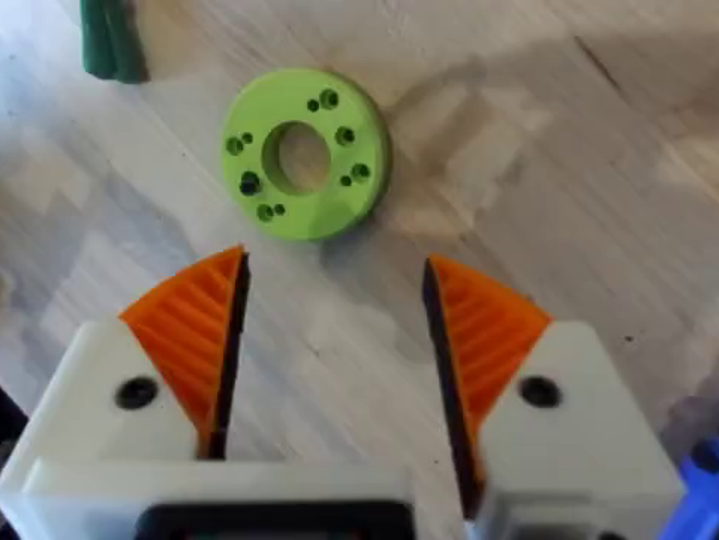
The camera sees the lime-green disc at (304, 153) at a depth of 29 centimetres.
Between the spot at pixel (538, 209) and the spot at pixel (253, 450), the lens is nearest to the spot at pixel (538, 209).
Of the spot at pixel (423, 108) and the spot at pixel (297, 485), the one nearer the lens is the spot at pixel (297, 485).
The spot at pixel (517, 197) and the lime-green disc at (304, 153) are 11 centimetres apart.
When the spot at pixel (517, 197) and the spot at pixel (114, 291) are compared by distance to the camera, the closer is the spot at pixel (517, 197).
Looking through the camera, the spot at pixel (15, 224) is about 36 centimetres away.
